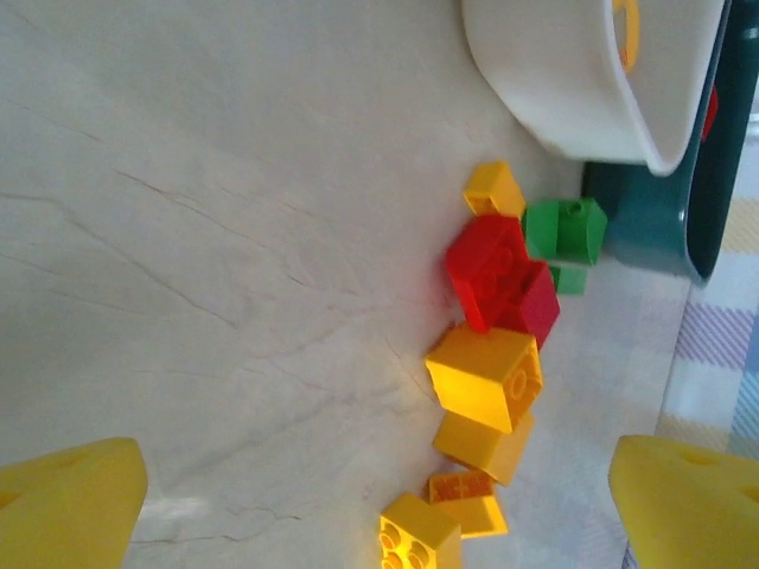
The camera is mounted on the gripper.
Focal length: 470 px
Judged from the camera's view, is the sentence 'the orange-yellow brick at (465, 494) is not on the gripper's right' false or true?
false
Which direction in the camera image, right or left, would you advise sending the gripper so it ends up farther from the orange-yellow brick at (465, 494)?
left
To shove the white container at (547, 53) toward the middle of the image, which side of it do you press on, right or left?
right
